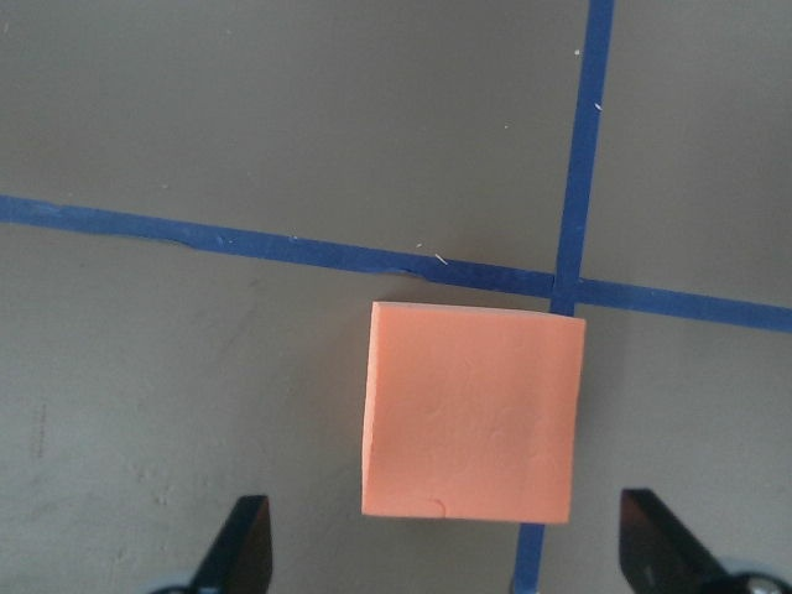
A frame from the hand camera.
Input: Estimate the distance from the fingertips to the orange block at pixel 472,390. Answer in mm. Tell me briefly.
Output: About 33mm from the orange block at pixel 472,390.
